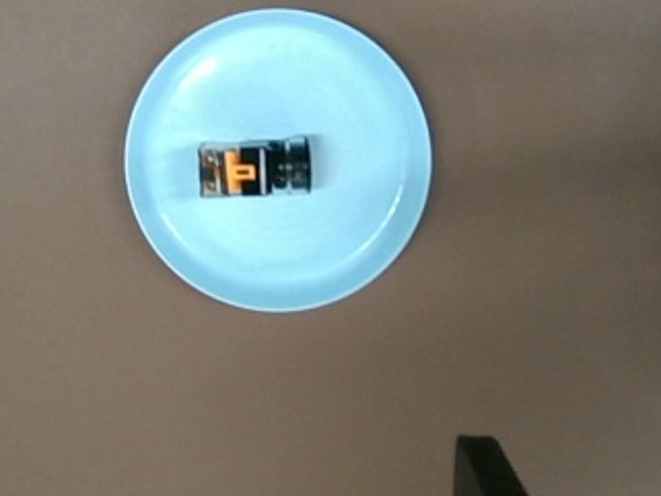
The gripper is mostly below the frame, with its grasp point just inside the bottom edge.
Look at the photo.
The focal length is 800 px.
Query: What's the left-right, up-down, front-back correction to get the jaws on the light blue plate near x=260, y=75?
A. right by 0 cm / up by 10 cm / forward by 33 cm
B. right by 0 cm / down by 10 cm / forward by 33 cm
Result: A. right by 0 cm / up by 10 cm / forward by 33 cm
